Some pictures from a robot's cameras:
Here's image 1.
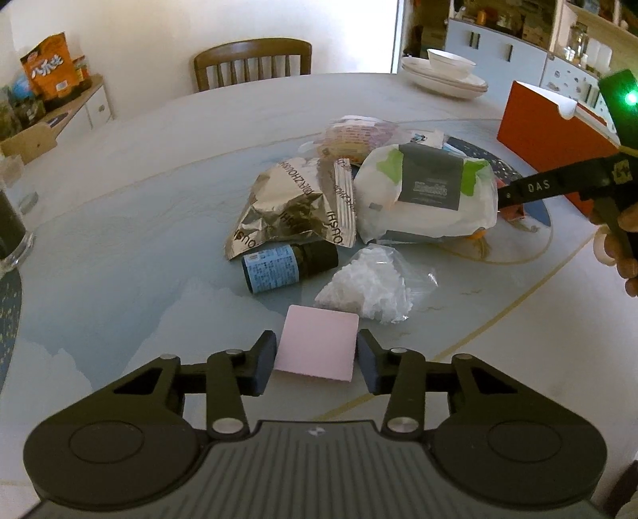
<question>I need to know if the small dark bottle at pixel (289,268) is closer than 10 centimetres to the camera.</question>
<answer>no</answer>
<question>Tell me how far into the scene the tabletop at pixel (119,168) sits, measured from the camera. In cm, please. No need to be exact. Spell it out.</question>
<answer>thirty-one centimetres</answer>
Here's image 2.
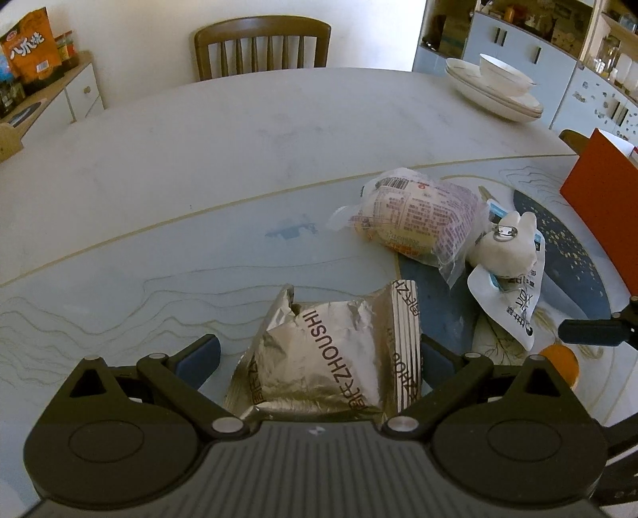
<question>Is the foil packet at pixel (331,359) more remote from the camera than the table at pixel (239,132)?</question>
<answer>no</answer>
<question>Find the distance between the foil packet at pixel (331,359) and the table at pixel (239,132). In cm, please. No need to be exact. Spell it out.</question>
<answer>twenty-six centimetres</answer>
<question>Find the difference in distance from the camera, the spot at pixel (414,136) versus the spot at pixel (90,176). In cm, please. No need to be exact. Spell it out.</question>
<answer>seven centimetres</answer>
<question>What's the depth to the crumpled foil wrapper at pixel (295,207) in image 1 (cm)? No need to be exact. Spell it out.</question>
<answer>twenty centimetres</answer>
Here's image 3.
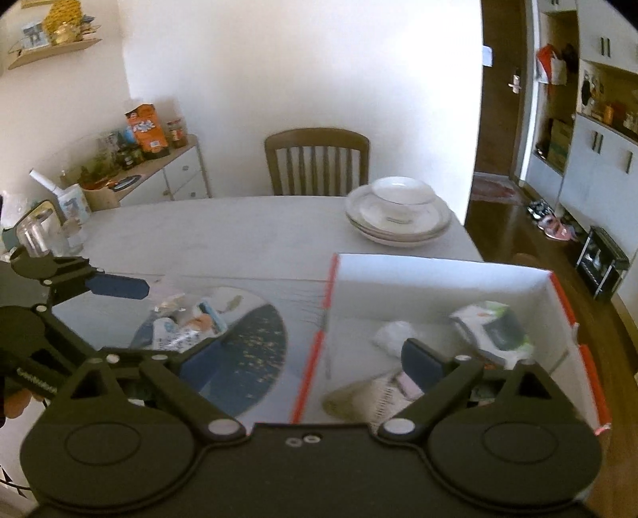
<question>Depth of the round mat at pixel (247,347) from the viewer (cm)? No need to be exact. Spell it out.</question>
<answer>thirty-eight centimetres</answer>
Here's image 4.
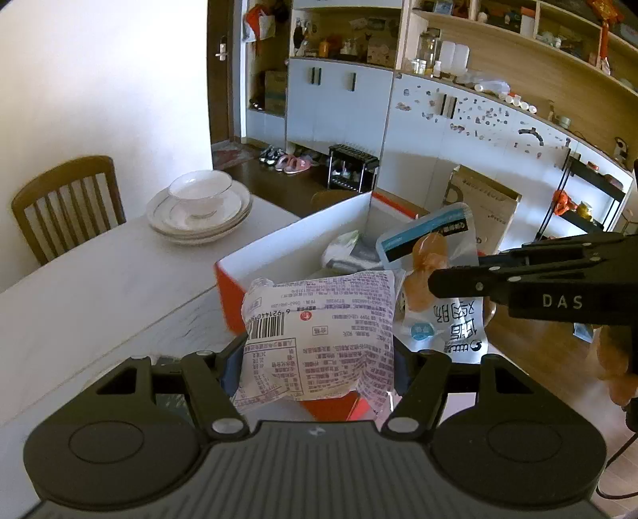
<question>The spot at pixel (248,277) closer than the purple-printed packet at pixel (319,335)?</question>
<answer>no</answer>
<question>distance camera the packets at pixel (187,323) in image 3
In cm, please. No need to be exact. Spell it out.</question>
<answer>thirty-nine centimetres</answer>
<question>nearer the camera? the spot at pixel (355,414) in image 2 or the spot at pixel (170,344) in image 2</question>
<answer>the spot at pixel (355,414) in image 2</answer>
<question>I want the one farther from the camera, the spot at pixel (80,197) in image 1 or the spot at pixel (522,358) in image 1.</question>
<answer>the spot at pixel (80,197) in image 1</answer>
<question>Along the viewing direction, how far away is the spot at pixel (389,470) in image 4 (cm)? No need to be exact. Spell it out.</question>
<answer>four centimetres</answer>
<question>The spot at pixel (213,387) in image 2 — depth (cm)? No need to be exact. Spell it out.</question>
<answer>fourteen centimetres</answer>
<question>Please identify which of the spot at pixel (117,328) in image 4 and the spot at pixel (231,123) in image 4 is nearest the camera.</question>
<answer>the spot at pixel (117,328) in image 4</answer>
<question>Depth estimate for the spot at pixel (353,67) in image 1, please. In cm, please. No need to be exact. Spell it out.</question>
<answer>one hundred seventeen centimetres</answer>
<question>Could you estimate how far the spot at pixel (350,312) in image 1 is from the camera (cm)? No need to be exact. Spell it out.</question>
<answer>seventeen centimetres</answer>
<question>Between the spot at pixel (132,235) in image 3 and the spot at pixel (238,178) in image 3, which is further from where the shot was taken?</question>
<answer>the spot at pixel (238,178) in image 3</answer>
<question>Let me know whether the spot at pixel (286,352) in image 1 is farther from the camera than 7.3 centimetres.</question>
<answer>yes</answer>
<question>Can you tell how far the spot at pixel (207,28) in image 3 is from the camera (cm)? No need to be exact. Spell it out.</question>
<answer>eighty-nine centimetres</answer>
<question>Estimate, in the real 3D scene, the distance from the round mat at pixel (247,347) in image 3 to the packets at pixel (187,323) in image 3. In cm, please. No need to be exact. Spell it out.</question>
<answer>ten centimetres</answer>
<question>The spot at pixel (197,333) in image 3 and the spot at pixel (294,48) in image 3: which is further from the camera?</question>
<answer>the spot at pixel (294,48) in image 3</answer>
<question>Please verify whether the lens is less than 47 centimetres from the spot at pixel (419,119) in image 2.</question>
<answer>yes</answer>
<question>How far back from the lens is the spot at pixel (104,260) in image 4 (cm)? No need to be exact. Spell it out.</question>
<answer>forty-six centimetres</answer>
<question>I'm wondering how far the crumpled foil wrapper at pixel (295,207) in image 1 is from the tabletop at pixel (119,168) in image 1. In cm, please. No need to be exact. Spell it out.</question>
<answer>twenty-eight centimetres</answer>
